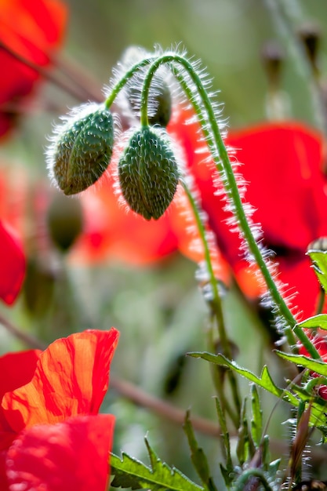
**Question:** What's the depth of the green leaf located at <249, 376> in this frame? In mm, please.
**Answer:** Around 256 mm.

**Question:** Let me know the depth of the curved stem located at <228, 185>. In mm, please.
**Answer:** Around 275 mm.

**Question:** Distance of the poppy seed pod located at <148, 172> from the lens? In mm, please.
**Answer:** Around 291 mm.

**Question:** How far is the point at <156, 136> from me, looking through this camera? In mm, please.
**Answer:** Around 291 mm.

